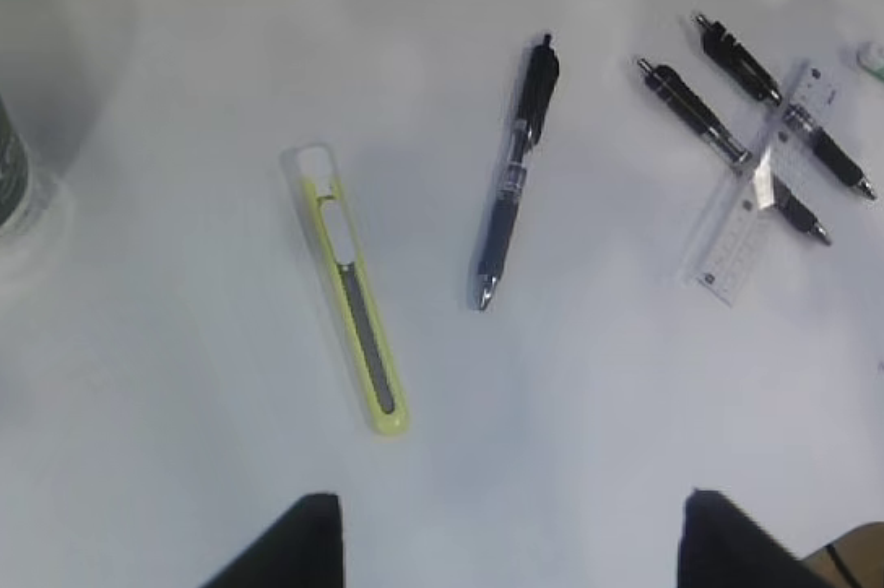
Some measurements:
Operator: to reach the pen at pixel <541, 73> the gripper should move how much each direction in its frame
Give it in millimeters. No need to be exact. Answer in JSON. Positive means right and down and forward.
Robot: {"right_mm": 17, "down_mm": -53, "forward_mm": 315}
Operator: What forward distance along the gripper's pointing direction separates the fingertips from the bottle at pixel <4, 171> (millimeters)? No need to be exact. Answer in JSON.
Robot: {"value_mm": 158}
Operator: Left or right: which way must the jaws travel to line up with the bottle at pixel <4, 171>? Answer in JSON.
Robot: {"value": "left"}
